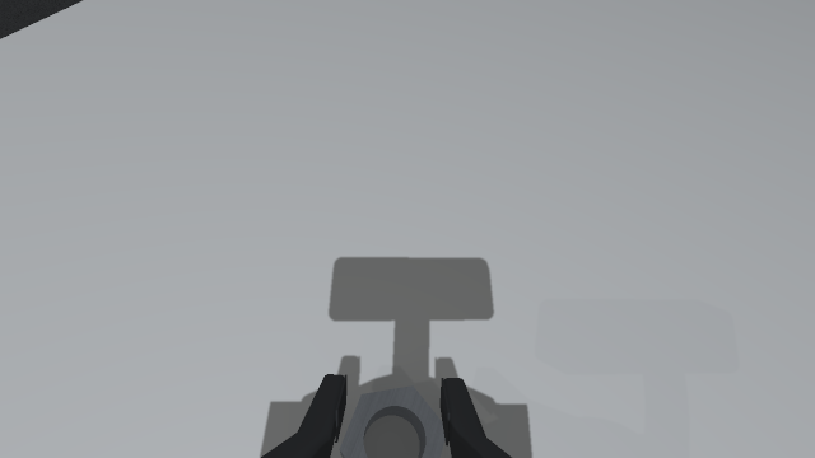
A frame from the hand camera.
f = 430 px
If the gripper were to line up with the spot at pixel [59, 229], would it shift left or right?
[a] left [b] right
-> a
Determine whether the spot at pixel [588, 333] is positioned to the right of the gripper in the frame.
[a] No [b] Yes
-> b
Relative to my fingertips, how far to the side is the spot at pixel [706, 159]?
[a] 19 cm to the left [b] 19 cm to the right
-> b
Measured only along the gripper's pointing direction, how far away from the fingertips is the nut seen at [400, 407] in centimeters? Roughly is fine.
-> 1 cm.
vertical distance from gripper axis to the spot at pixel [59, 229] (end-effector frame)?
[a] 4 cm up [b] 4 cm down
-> a
